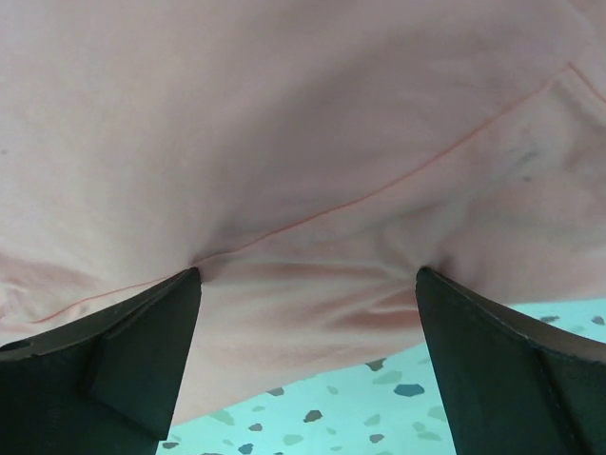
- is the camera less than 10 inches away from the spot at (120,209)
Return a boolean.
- True
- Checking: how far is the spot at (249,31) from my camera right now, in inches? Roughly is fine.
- 4 inches
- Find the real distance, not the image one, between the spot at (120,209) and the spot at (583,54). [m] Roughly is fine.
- 0.16 meters
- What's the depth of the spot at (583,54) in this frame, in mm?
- 105 millimeters
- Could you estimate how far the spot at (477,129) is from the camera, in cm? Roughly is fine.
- 12 centimeters
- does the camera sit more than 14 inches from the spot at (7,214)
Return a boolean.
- False
